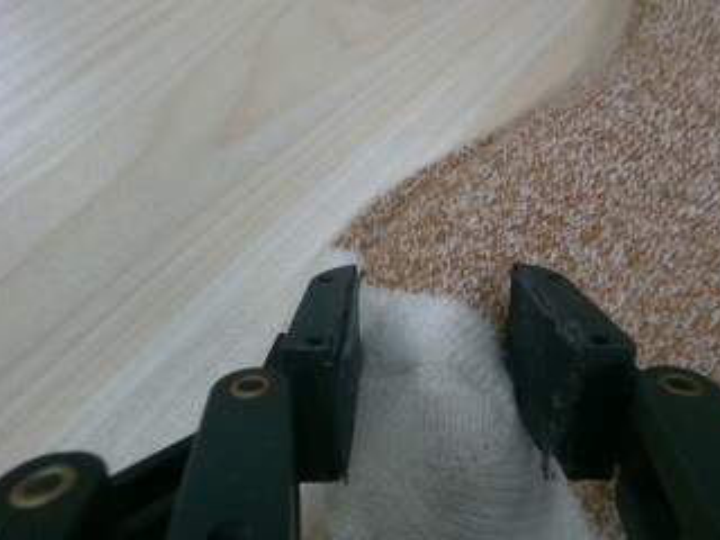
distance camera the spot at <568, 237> Looks like 12.0 cm.
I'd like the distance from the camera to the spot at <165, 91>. That's 15.8 cm.
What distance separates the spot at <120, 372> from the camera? Depth: 12.4 cm.
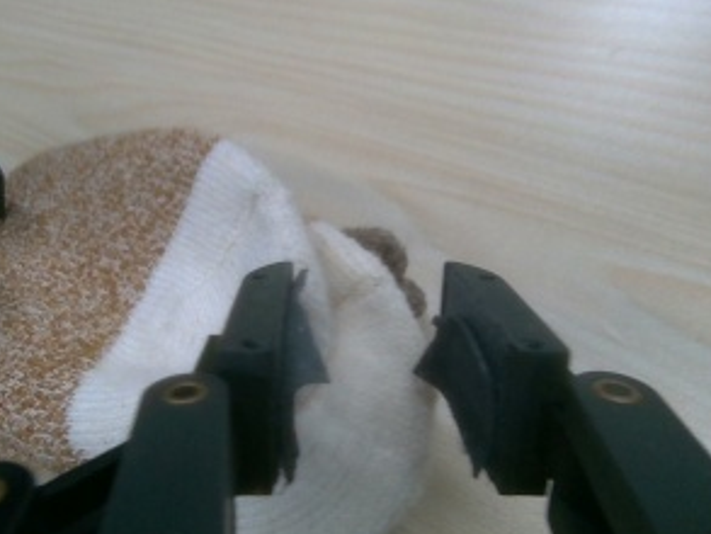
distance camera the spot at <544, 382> Looks like 7.4 cm.
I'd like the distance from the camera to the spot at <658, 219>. That's 16.7 cm.
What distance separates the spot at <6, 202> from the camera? Depth: 17.0 cm.
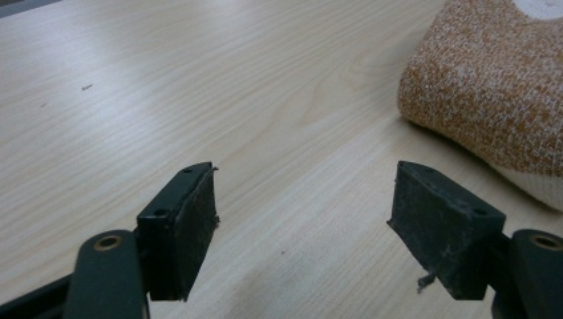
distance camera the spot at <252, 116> Looks like 20.5 cm.
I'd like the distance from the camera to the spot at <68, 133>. That's 19.7 cm.
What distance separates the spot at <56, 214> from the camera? Depth: 15.6 cm.
